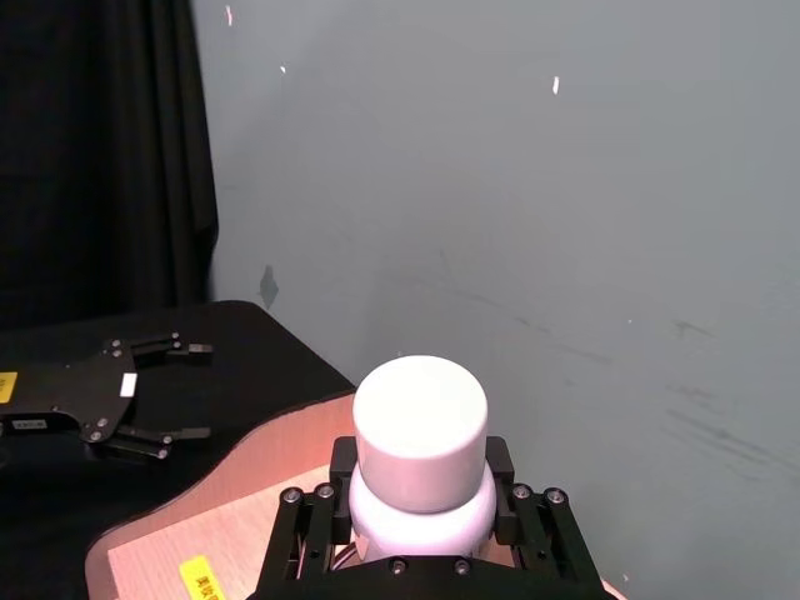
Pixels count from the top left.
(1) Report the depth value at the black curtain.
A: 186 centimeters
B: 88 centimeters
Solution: B
